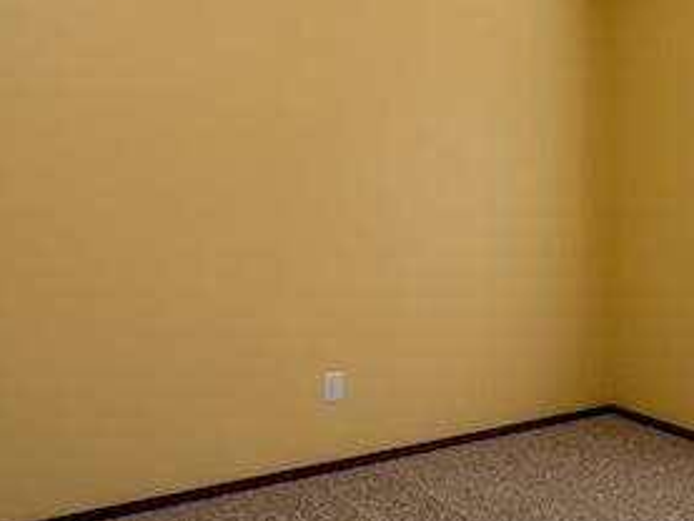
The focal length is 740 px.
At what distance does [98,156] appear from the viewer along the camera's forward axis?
2.78 meters

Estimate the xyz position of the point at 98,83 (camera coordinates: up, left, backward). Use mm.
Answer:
(649, 890, -2762)

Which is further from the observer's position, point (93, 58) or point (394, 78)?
point (394, 78)

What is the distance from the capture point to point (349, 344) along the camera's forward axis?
3.32m

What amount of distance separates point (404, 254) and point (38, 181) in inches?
60.8

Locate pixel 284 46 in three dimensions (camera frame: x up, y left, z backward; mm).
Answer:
(898, 252, -3087)

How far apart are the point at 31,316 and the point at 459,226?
1876 mm

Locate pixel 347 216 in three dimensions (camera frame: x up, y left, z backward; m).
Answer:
(0.20, -0.01, -3.28)

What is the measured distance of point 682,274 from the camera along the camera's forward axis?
11.8 ft

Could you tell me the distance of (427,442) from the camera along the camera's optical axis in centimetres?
353

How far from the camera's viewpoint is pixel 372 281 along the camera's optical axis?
3.35 m

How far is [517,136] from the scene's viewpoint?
3705mm

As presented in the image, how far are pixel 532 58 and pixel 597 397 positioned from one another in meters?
1.88

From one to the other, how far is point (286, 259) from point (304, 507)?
972 millimetres

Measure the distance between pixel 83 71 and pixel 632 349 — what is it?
2.98 m

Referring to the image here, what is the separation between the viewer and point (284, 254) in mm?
3147

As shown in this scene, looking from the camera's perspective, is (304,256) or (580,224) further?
(580,224)

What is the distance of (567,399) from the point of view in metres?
3.95

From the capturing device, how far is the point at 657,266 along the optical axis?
3.72m

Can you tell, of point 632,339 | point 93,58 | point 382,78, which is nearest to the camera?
point 93,58

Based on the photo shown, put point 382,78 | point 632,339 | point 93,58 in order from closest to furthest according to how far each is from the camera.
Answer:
point 93,58 → point 382,78 → point 632,339

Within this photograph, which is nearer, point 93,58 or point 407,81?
point 93,58

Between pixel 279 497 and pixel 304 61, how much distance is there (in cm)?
177
